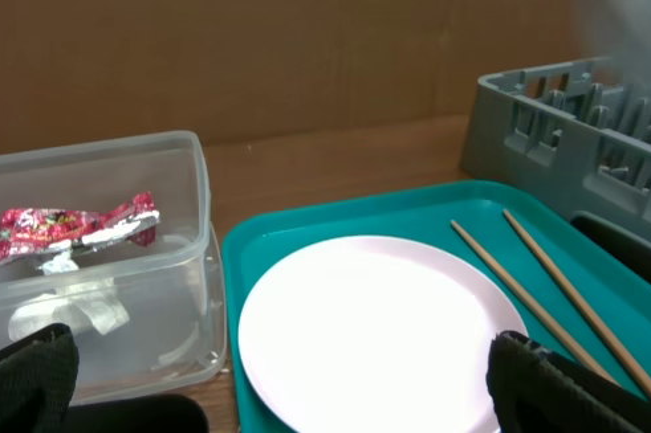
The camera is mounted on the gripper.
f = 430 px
Getting the TCP in line with the chopstick near <621, 352> takes 21.4 cm to the right and 13.7 cm down.
Straight-line range from the fingertips to the plate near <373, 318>: 23.2 cm.
Along where the gripper points, the separation between its tips and the chopstick near <621, 352> is 13.0 cm.
